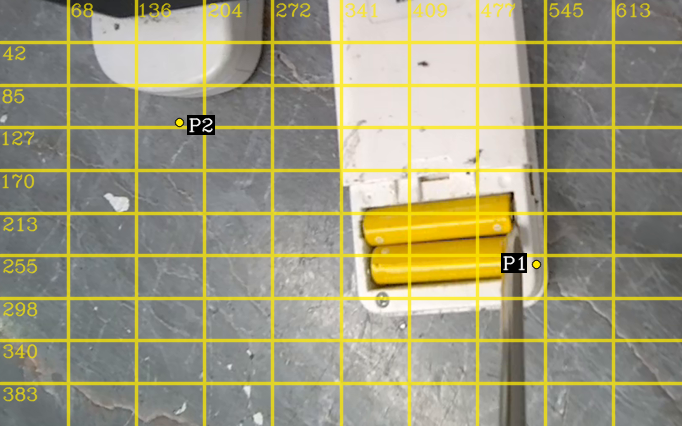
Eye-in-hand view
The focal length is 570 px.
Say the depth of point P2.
about 8.6 inches
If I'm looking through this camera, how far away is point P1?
about 5.7 inches
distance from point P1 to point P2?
about 5.3 inches
